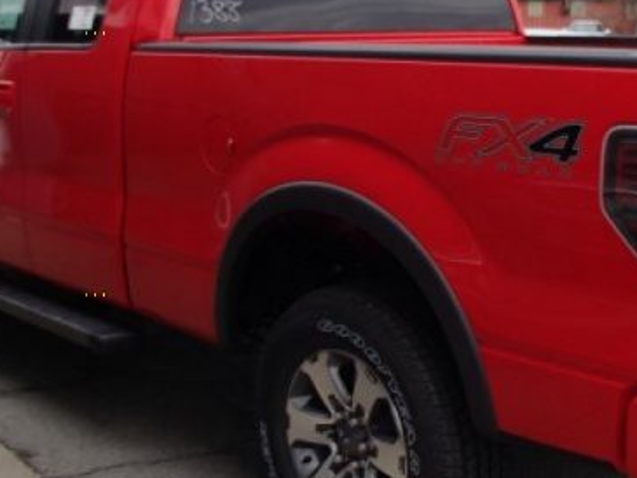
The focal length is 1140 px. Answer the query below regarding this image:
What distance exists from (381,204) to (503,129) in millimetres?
431

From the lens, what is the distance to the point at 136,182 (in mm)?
3795

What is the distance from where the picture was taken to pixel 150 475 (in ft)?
13.4

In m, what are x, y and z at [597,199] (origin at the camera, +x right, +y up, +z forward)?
(0.59, 0.08, 2.36)

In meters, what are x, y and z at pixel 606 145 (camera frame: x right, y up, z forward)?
(0.60, 0.20, 2.33)

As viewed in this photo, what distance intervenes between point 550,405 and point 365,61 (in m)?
0.98

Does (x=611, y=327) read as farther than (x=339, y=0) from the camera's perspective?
No

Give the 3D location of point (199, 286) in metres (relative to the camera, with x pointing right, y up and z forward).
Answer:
(-0.37, -0.15, 3.60)

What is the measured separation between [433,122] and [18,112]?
2211 mm

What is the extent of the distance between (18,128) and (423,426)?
229 centimetres

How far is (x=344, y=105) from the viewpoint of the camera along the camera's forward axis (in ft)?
9.67

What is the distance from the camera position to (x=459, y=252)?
8.81ft

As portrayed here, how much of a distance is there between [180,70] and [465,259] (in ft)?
4.23

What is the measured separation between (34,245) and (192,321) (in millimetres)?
1056

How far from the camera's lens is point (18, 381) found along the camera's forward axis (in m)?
5.10

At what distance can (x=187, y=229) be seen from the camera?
3.59 m

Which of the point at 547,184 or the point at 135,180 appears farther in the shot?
the point at 135,180

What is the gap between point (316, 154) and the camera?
9.99 feet

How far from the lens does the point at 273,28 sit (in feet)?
13.4

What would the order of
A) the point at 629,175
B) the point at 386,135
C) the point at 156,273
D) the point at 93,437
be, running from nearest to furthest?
the point at 629,175, the point at 386,135, the point at 156,273, the point at 93,437

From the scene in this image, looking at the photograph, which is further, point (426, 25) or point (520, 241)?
point (426, 25)

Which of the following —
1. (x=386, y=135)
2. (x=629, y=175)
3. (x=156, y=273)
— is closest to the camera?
(x=629, y=175)

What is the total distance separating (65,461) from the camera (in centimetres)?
422
